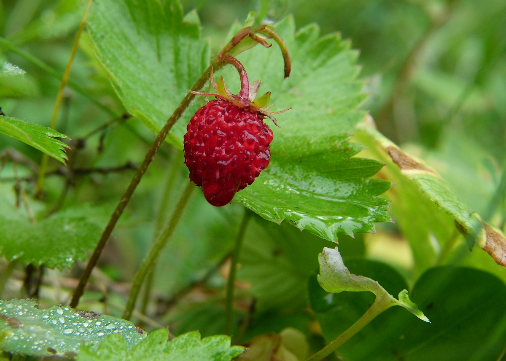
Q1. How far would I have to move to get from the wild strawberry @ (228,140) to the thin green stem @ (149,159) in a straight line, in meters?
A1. 0.01 meters.

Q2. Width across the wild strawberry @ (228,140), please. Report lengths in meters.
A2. 0.01 meters.

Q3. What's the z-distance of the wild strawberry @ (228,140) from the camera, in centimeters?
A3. 9 centimeters.

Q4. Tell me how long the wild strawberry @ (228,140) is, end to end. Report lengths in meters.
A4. 0.02 meters.

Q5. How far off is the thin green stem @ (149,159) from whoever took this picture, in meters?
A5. 0.09 meters.

